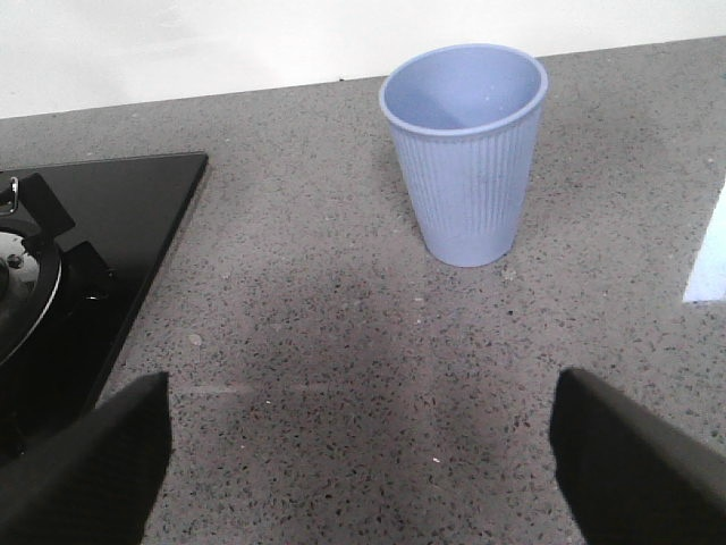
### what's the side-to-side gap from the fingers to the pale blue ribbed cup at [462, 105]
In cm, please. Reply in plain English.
Relative to the jaws, the side-to-side position of the pale blue ribbed cup is 5.5 centimetres right.

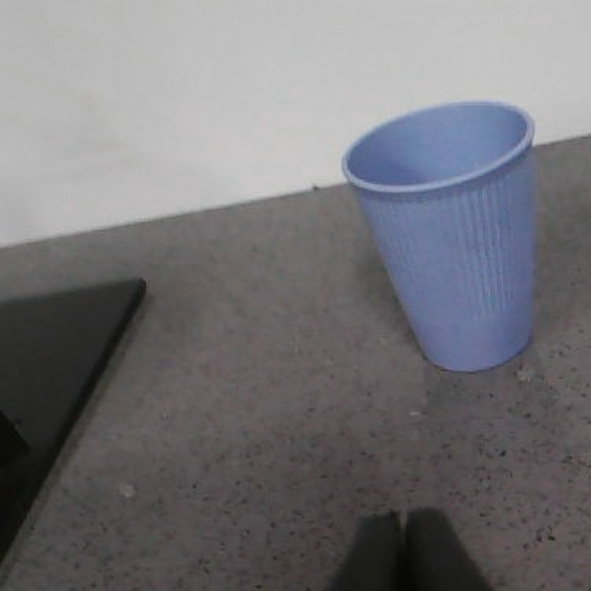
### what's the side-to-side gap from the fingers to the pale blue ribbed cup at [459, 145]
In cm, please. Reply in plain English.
Relative to the jaws, the side-to-side position of the pale blue ribbed cup is 2.6 centimetres right.

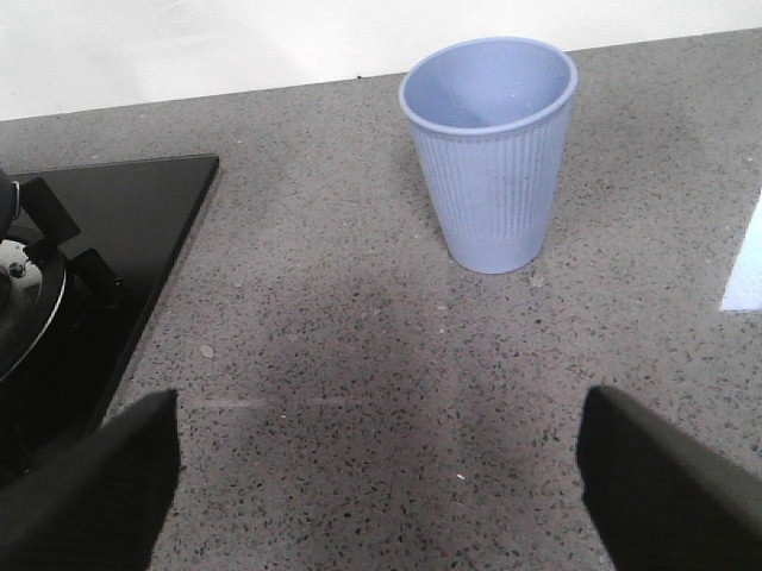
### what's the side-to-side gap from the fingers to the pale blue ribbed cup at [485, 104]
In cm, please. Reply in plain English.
Relative to the jaws, the side-to-side position of the pale blue ribbed cup is 5.4 centimetres right.

